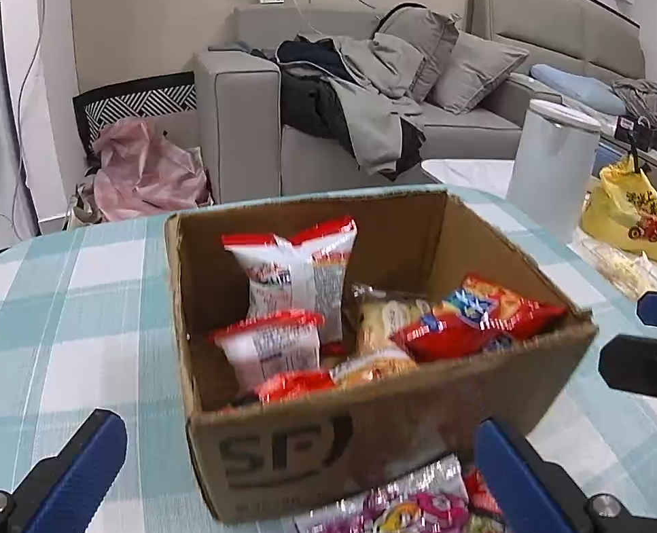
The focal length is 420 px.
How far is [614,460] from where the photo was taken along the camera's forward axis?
0.933 ft

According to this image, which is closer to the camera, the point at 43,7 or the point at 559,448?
the point at 559,448

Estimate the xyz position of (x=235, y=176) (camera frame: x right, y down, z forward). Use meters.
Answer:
(-0.372, -0.366, 1.635)

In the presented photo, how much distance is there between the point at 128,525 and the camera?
226 millimetres

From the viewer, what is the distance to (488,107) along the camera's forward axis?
2.13 m

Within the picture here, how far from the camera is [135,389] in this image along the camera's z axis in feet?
1.09

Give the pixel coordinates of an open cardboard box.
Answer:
(312, 459)

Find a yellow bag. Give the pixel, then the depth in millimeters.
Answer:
[631,214], 829 millimeters

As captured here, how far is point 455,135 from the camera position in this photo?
174.9cm

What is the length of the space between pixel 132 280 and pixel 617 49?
406.9cm

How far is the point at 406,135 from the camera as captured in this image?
1.58 metres

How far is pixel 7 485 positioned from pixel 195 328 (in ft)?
0.74

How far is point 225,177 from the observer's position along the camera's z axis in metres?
1.63

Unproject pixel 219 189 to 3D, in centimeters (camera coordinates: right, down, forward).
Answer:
(-44.0, -32.0, 165.0)

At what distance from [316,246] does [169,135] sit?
210.8 cm

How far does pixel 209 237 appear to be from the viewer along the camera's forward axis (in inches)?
13.03

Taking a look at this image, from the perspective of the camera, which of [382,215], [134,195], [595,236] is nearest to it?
[382,215]

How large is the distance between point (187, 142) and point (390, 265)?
2.07m

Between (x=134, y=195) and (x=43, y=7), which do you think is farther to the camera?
(x=134, y=195)
